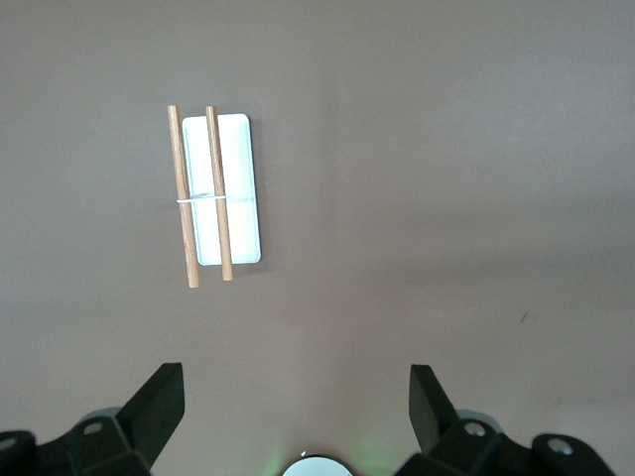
(1) Work out how far the surface at (367, 252) is from the camera's viewpoint.
a) 441 millimeters
b) 648 millimeters
c) 300 millimeters
Solution: b)
(2) What's the 3D distance the surface at (367, 252) to the surface at (218, 328)?
a) 294 millimeters
b) 528 millimeters
c) 949 millimeters
Solution: a)
(3) Using depth, how far is the surface at (277, 59) from the surface at (125, 348)?
a) 261 millimeters
b) 829 millimeters
c) 384 millimeters
d) 564 millimeters
Solution: d)
(4) So how far away from us is the surface at (242, 425) in this picture?
a) 401 millimeters
b) 1267 millimeters
c) 712 millimeters
d) 2252 millimeters
Solution: c)
